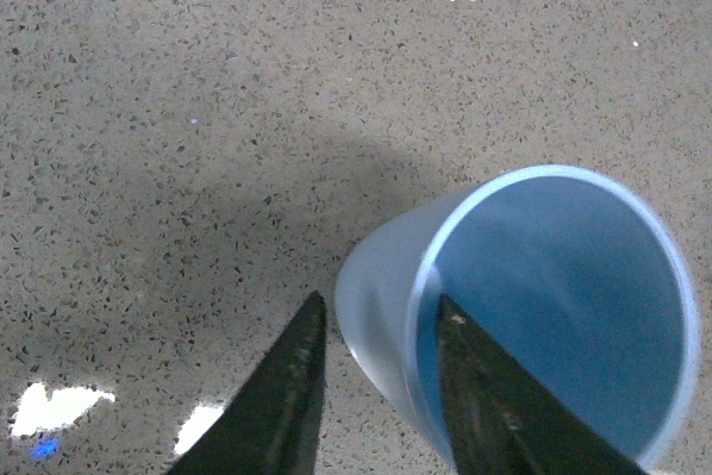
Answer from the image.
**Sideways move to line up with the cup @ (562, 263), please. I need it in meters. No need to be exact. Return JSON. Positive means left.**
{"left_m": -0.06}

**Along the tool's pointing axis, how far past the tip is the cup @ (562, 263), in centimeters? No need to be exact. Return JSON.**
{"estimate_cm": 4}

